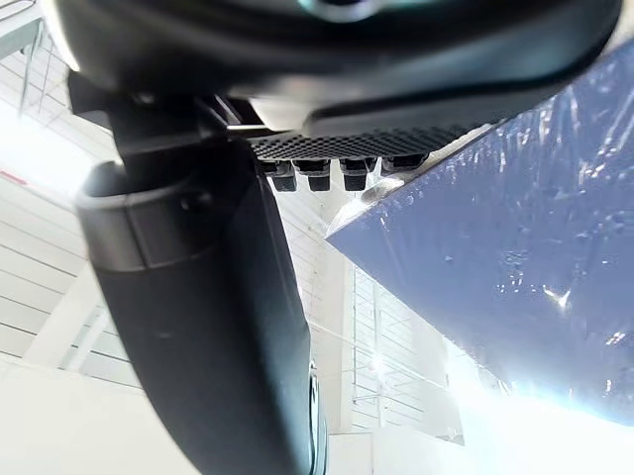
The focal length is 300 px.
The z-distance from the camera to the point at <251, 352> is 0.056 m.
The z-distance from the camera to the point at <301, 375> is 0.078 m.
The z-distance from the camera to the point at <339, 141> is 0.075 m.
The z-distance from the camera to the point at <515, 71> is 0.051 m.
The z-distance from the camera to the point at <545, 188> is 0.065 m.
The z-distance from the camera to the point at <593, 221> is 0.064 m.
